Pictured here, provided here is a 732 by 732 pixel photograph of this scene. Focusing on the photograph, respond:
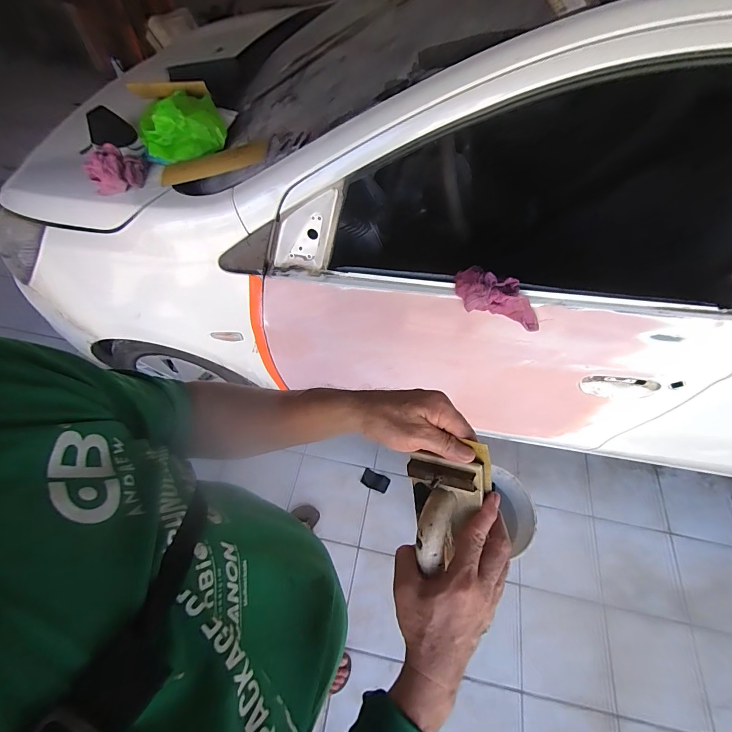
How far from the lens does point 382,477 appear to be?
1529mm

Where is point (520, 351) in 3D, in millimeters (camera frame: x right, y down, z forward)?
(366, -34, 870)

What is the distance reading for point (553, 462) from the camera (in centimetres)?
157.8

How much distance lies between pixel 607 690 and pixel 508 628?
12.68 inches

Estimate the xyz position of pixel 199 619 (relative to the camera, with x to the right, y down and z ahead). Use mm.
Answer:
(-101, 155, 224)

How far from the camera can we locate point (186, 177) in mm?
857

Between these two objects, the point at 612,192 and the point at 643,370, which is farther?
the point at 612,192

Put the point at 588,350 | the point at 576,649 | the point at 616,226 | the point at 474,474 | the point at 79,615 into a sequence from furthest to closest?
the point at 576,649 > the point at 616,226 > the point at 588,350 > the point at 474,474 > the point at 79,615

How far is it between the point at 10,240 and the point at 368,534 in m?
1.485

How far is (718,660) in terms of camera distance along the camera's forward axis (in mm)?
1268

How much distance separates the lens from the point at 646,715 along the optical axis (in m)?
1.158

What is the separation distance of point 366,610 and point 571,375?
1008mm

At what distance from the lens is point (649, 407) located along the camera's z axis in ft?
3.082

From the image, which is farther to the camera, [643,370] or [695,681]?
[695,681]

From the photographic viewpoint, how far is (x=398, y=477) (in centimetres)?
152.7

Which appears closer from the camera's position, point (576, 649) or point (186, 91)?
point (186, 91)

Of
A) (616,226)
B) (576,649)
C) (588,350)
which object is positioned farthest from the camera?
(576,649)

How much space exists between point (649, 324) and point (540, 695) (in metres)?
1.209

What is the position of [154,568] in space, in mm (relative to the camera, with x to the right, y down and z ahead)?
(-128, 122, 222)

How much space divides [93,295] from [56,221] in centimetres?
20.0

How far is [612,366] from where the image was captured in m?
0.838

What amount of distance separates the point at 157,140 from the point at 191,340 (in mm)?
514

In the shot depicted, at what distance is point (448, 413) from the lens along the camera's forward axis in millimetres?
372
